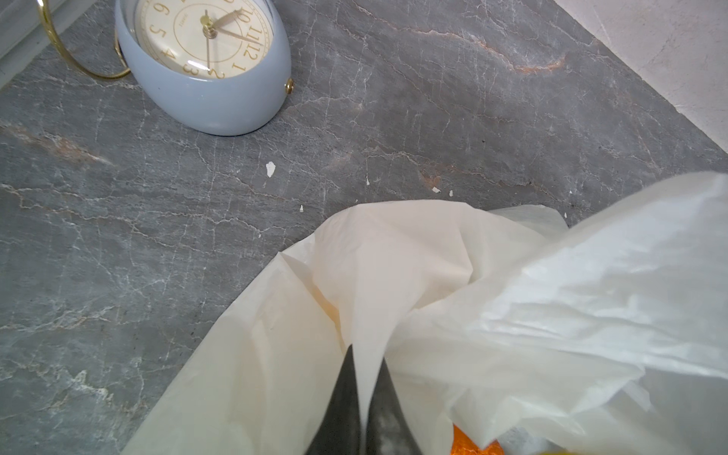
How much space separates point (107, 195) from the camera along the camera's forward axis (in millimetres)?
153

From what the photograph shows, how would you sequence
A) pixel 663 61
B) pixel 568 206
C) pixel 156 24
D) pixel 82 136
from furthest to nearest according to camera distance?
pixel 663 61 → pixel 568 206 → pixel 82 136 → pixel 156 24

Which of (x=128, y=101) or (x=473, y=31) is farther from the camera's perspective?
(x=473, y=31)

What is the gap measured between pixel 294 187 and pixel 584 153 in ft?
0.952

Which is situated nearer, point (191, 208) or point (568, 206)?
point (191, 208)

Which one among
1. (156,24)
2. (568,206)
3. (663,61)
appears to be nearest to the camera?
(156,24)

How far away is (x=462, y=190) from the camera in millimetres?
217

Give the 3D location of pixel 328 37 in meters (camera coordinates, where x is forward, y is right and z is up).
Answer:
(0.207, -0.029, 0.136)

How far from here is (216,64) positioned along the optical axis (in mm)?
137

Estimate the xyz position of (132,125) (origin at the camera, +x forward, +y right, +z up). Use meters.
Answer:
(0.162, -0.148, 0.055)

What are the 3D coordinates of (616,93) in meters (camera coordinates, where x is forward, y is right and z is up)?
(0.291, 0.290, 0.132)

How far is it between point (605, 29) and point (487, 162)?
0.829 feet

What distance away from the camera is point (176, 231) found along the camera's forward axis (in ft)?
0.521

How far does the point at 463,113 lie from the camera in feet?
0.754

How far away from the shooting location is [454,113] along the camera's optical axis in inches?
8.95

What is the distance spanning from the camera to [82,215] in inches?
5.84

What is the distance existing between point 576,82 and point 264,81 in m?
0.324

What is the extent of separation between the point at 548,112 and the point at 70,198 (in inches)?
15.17

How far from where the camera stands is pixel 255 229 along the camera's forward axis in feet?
0.560

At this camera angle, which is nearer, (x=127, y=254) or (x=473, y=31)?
(x=127, y=254)

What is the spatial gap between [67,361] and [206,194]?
4.23 inches

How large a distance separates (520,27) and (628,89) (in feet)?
0.513

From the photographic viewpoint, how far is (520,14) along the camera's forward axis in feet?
0.886
